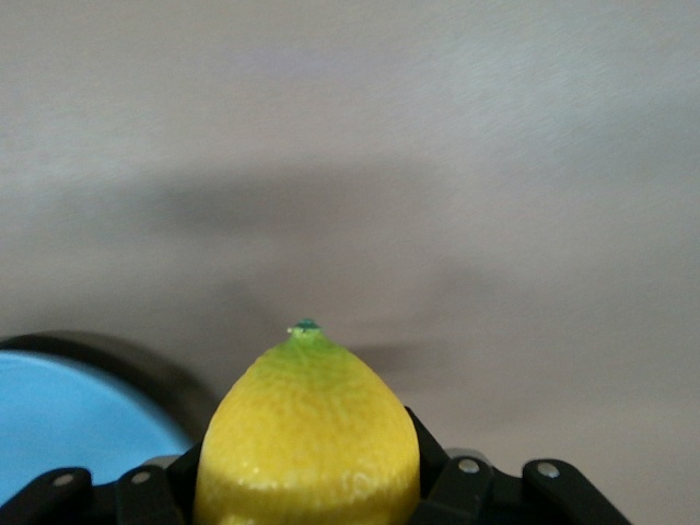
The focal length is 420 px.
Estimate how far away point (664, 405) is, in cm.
22.2
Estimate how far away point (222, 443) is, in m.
0.100
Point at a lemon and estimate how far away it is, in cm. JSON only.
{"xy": [310, 443], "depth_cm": 9.2}
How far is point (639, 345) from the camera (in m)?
0.214
